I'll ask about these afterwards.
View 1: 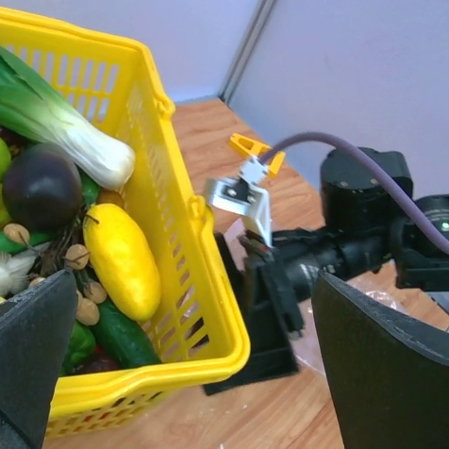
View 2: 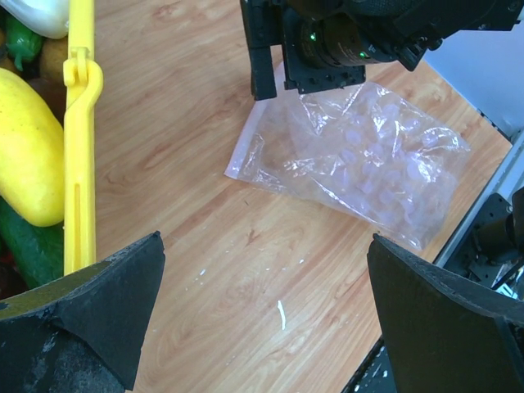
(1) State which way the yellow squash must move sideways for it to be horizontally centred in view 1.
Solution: right
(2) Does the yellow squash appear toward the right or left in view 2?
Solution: left
